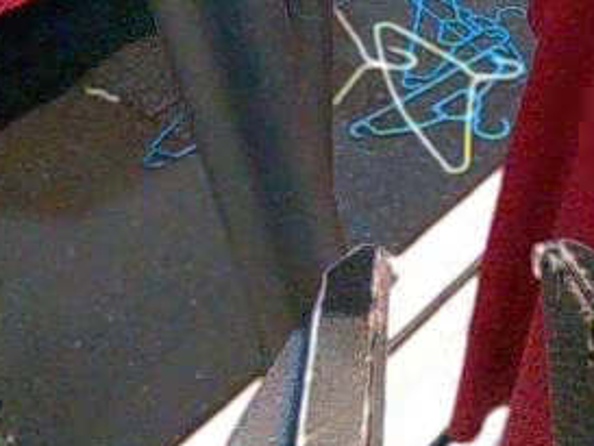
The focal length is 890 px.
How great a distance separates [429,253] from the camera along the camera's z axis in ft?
3.81

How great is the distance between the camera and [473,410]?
646 mm

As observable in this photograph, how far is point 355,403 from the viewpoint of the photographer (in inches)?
3.22

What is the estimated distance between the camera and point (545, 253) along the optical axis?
104mm

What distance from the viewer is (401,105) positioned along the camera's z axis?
136.8 cm

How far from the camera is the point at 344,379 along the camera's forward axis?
8.4cm

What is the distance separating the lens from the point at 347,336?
90 millimetres

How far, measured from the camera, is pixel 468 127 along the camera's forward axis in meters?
1.32
